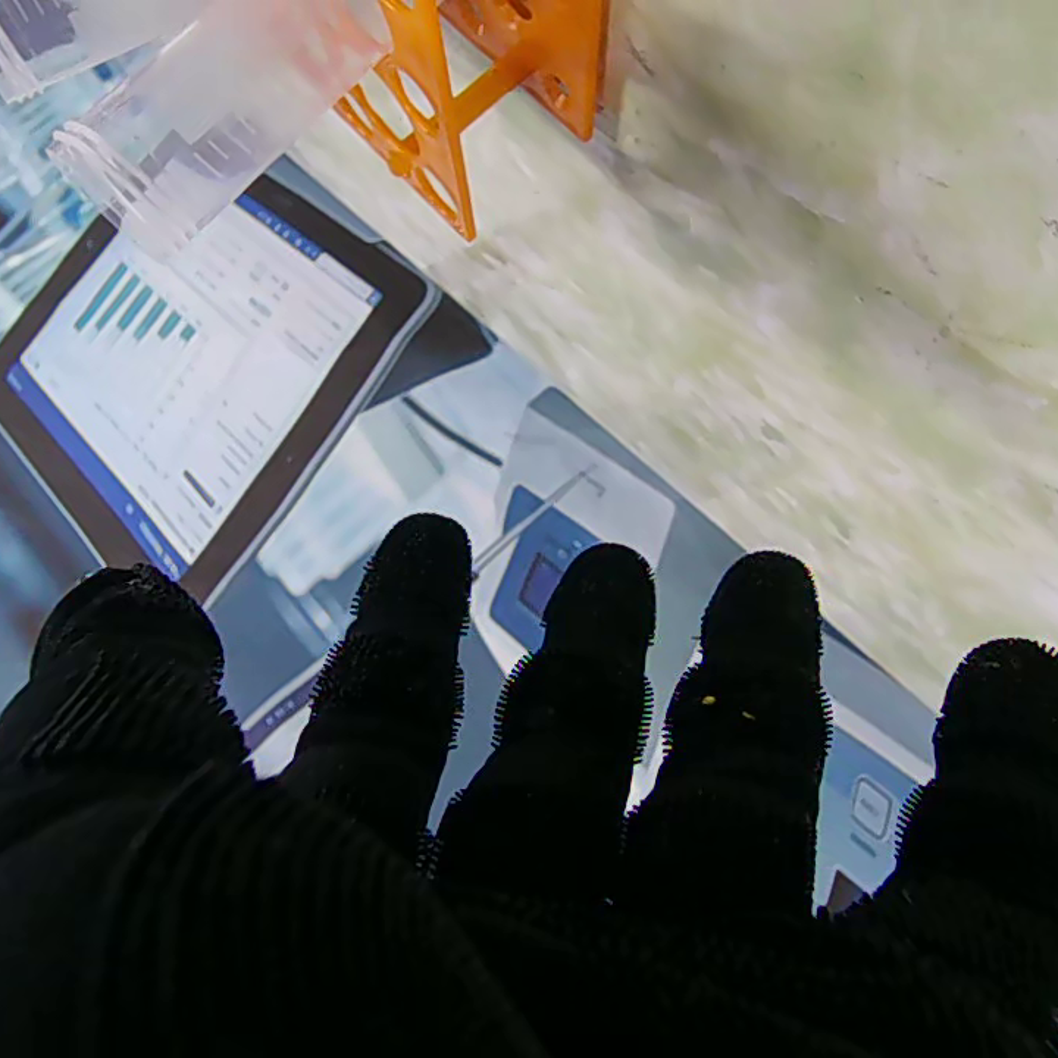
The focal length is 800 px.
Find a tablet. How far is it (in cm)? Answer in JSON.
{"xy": [175, 384], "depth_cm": 75.6}
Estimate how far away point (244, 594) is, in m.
0.66
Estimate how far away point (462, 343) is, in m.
0.71
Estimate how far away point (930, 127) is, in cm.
15.2
